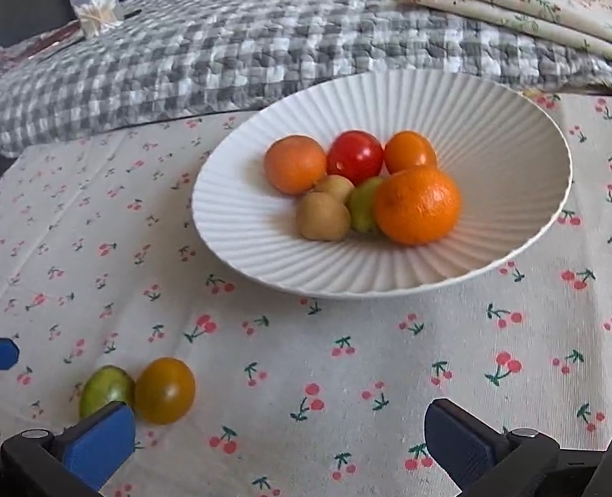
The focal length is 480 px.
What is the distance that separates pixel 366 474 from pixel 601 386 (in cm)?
10.7

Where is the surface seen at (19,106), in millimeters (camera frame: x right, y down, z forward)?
(-369, -194, 537)

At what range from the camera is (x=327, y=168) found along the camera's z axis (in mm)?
286

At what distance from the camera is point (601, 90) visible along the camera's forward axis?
0.307 metres

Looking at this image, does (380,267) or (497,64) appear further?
(497,64)

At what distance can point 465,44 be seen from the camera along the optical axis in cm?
35.4

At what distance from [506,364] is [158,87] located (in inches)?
15.90

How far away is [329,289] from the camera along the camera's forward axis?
0.197 m

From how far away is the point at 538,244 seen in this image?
0.786ft

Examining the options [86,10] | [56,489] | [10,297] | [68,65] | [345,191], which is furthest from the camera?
[86,10]

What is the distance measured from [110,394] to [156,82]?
13.57 inches

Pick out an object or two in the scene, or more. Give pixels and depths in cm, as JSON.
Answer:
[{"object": "checked blanket", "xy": [216, 36], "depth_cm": 44.7}, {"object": "large orange", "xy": [417, 206], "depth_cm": 21.9}, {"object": "red tomato", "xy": [355, 152], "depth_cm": 28.0}]

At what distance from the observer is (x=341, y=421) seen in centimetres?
19.4

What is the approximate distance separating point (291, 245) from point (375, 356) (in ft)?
0.243

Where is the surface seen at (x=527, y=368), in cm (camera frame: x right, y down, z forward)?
(9.6, 5.0, 19.0)

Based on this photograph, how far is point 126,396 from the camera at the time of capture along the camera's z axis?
0.212 m

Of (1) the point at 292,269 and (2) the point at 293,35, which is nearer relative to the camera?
(1) the point at 292,269

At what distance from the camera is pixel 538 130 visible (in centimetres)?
25.1
